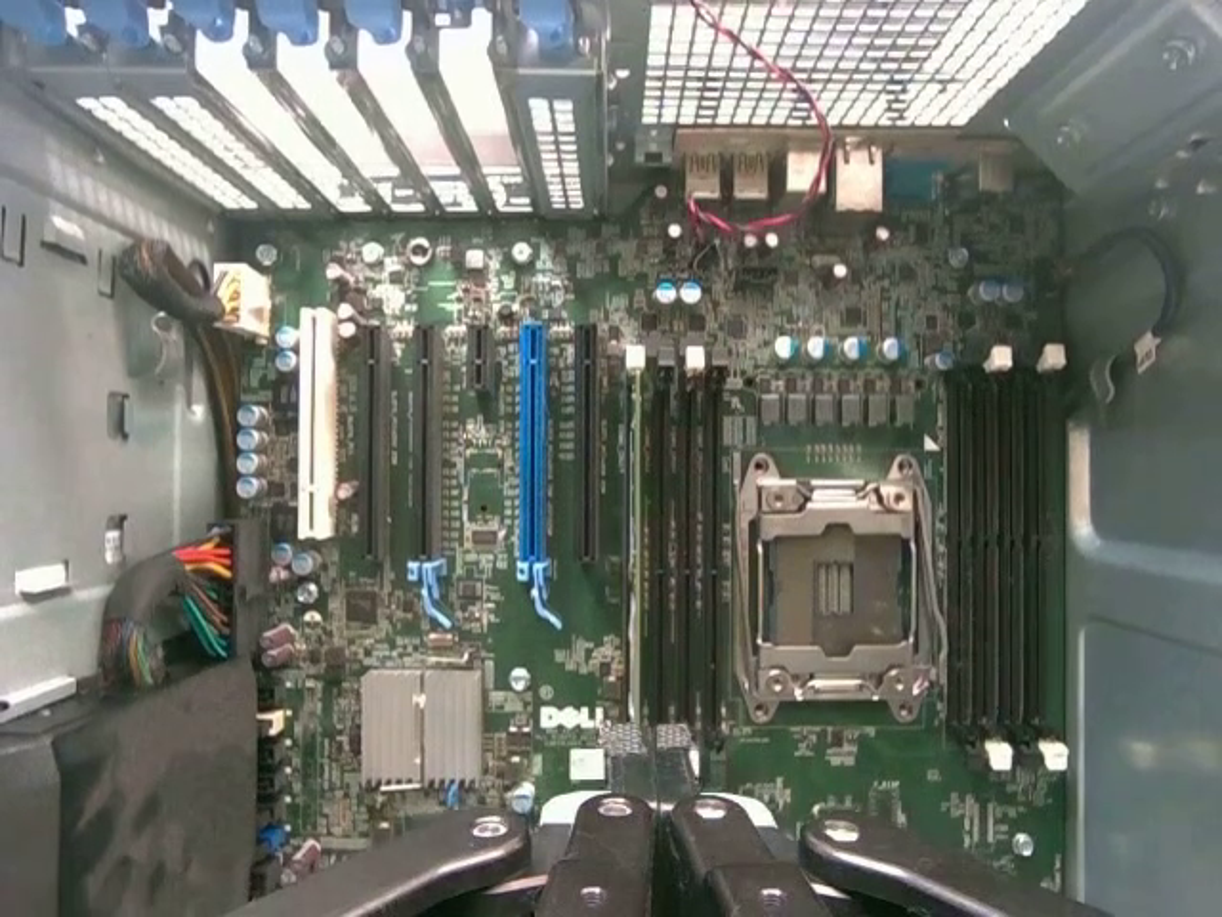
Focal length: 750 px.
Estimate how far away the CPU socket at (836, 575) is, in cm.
28.6
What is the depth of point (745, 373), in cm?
29.5
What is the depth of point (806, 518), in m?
0.285
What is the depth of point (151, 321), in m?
0.246
